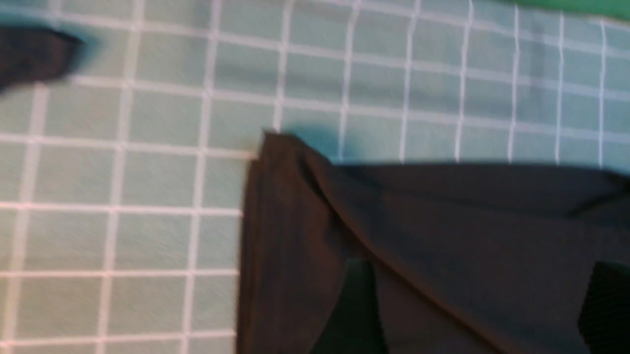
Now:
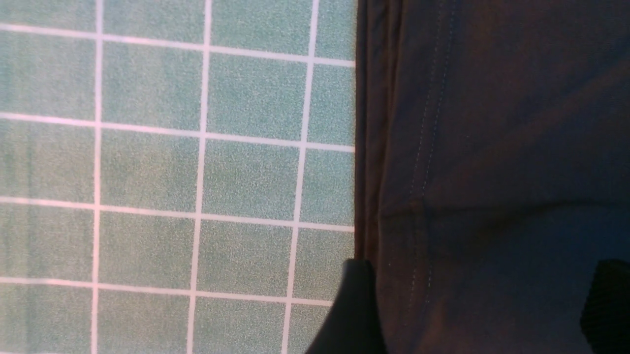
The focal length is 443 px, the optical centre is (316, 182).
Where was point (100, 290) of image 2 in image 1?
out of view
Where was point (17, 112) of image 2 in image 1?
out of view
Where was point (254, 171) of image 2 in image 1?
out of view
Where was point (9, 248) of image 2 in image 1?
out of view
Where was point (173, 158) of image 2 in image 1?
out of view
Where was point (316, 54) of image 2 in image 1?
[105, 334]
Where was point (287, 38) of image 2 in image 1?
[79, 326]
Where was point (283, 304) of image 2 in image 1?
out of view
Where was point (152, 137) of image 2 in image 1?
out of view
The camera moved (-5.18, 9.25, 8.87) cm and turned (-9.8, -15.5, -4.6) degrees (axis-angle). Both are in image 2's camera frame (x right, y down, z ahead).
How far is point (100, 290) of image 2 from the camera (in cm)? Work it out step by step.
In image 1: out of view, so can't triangulate
Estimated depth ≈ 22.0 cm
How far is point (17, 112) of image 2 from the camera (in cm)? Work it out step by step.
In image 1: out of view, so can't triangulate
Estimated depth ≈ 20.5 cm
